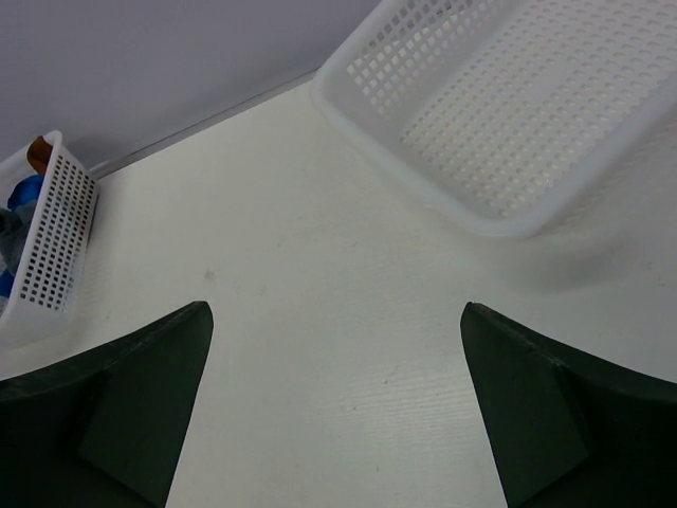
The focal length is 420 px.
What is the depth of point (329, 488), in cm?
34.6
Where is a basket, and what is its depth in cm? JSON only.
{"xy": [499, 106], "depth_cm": 40.5}
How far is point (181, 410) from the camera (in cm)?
12.3
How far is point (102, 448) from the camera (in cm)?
8.3
